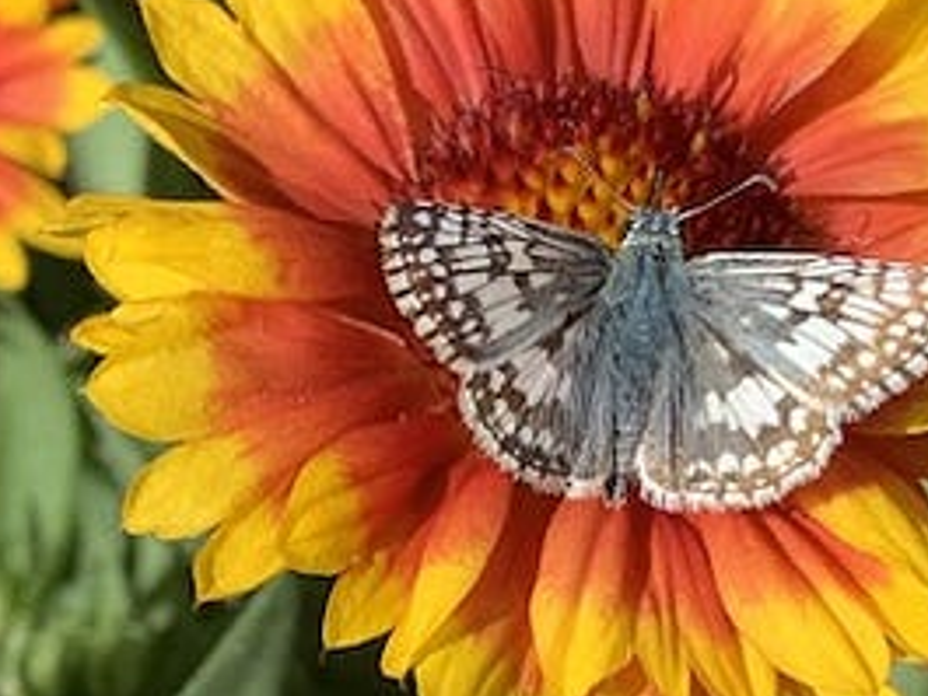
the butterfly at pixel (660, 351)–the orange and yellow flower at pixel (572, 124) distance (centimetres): 2
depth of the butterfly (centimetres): 21
